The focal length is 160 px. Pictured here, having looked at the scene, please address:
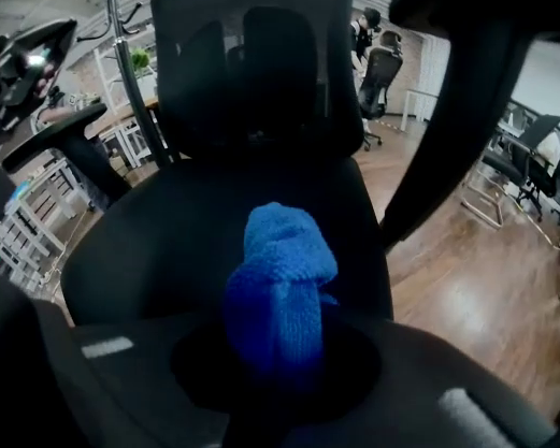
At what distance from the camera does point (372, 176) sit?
1.33 meters

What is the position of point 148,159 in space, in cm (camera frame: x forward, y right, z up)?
(210.9, -213.1, 103.0)

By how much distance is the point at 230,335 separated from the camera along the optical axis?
0.07 metres

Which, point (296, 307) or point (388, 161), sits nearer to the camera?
point (296, 307)

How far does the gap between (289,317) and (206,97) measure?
397mm

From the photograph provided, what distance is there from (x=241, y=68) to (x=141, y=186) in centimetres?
33.1

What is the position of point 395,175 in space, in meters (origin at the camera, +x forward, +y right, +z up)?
(1.329, 1.099, 0.454)

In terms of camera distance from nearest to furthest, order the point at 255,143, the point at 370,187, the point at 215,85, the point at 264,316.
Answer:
the point at 264,316 → the point at 215,85 → the point at 255,143 → the point at 370,187

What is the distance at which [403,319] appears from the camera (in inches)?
21.99

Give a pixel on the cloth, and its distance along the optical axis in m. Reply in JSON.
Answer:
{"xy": [282, 290], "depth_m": 0.065}

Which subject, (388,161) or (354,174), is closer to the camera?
(354,174)

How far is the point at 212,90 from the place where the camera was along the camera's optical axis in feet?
0.84

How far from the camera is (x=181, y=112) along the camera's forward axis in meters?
0.30

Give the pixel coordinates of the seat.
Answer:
(171, 234)

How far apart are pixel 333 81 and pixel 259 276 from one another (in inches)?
13.15

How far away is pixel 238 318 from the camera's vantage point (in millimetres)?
68

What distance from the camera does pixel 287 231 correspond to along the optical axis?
0.273 feet

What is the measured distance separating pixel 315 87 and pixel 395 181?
56.01 inches

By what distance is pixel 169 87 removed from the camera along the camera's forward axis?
252mm
